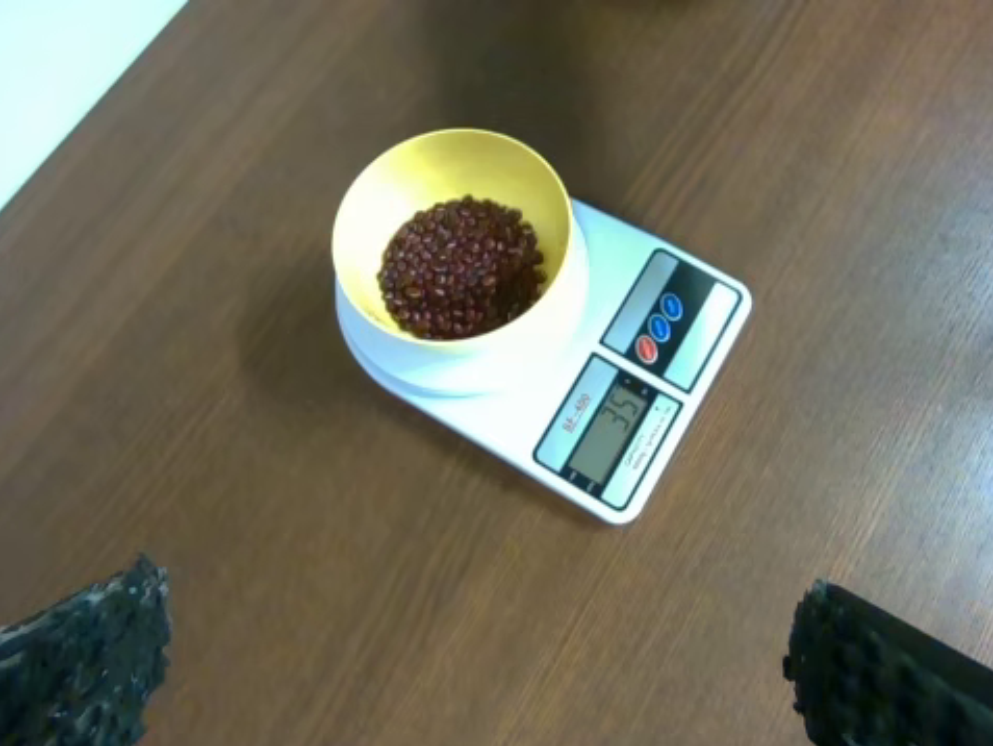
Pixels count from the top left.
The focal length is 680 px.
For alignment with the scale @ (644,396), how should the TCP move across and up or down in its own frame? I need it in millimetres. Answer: right 82 millimeters, down 97 millimeters
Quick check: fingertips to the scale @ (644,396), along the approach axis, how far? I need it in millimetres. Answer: 249 millimeters
